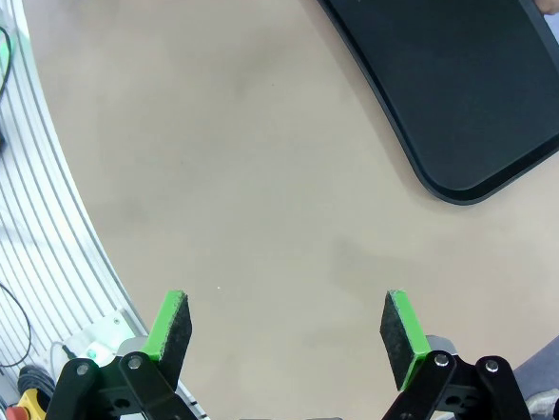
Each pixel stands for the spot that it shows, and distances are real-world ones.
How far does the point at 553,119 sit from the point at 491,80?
10.0 centimetres

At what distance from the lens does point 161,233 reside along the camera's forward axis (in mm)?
334

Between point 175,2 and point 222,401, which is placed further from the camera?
point 222,401

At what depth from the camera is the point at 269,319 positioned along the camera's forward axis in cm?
33.7

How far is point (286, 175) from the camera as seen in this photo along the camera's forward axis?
32.5 centimetres

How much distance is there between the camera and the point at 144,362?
87mm

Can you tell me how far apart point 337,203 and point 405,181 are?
0.237 ft

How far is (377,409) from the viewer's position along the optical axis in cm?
34.2

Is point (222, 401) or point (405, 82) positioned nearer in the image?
point (405, 82)

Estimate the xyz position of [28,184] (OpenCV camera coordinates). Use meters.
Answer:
(-0.429, -0.046, 0.476)

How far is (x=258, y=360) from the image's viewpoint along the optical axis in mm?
341

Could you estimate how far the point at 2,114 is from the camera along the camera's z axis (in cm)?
46.9

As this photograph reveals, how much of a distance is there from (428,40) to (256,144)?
0.693 ft

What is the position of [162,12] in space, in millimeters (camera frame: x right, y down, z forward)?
(-128, -214, 317)

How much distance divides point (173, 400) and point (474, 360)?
0.389 m

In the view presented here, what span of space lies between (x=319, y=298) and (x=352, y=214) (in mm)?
89

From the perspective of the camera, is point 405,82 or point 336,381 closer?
point 405,82

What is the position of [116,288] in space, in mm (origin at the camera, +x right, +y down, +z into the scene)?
(-251, 118, 479)

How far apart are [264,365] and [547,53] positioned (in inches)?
19.65

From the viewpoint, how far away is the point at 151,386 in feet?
0.258

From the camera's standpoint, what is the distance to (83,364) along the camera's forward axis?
0.084 metres
